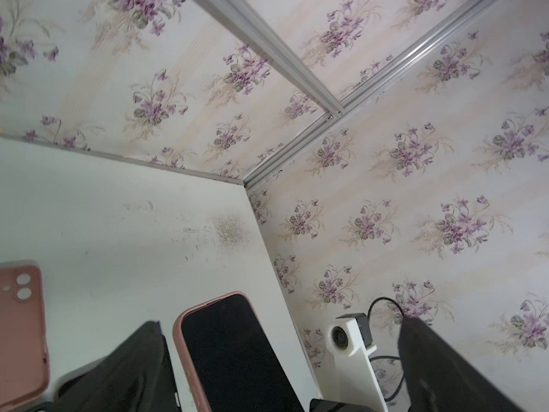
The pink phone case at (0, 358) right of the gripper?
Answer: no
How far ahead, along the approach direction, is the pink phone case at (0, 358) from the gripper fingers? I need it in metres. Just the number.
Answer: 0.122
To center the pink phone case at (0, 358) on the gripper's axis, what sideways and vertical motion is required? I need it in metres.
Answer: 0.324 left / 0.215 down
